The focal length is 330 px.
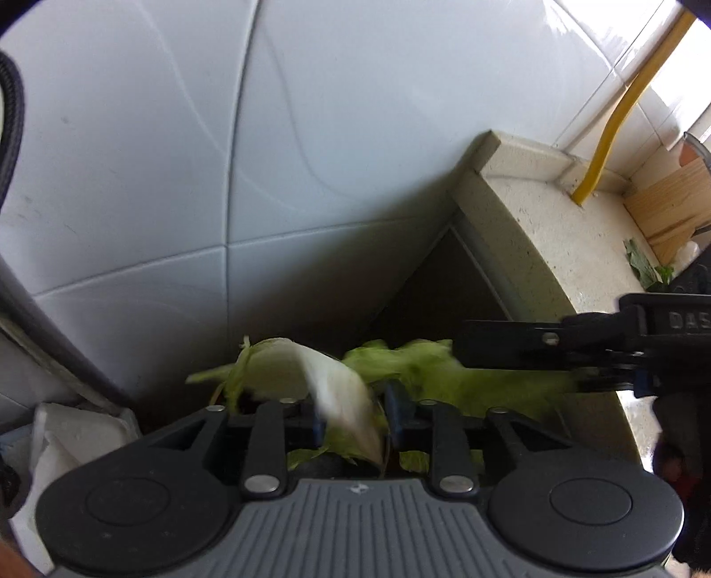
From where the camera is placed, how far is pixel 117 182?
0.132 metres

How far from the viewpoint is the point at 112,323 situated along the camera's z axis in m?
0.223

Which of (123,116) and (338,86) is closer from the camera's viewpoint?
(123,116)

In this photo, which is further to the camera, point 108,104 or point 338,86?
point 338,86

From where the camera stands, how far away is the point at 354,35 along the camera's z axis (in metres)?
0.122

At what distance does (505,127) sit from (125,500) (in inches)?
12.40

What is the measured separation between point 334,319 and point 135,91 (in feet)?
1.211

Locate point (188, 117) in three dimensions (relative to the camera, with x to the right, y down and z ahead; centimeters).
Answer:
(-8.1, -9.1, 12.5)

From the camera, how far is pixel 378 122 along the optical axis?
7.22 inches

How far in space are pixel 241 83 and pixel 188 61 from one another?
0.100 ft

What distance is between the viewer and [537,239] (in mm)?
237

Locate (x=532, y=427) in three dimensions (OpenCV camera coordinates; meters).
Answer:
(0.049, 0.033, 0.079)

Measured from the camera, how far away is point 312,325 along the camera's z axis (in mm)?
428

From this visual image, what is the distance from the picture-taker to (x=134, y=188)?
0.141m

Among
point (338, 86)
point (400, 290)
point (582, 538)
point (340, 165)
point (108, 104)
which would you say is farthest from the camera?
point (400, 290)

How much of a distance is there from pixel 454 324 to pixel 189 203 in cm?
28.8

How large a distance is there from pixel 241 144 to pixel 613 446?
331 millimetres

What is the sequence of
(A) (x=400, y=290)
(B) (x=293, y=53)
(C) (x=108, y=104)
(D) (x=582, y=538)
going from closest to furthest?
(D) (x=582, y=538) < (C) (x=108, y=104) < (B) (x=293, y=53) < (A) (x=400, y=290)

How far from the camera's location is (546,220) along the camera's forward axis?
10.38 inches

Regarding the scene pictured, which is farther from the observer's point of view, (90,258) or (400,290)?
(400,290)

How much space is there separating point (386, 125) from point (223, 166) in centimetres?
10.3

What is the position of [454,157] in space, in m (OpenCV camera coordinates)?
(0.079, -0.122, 0.245)

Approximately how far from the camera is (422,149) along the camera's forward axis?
22.3 cm
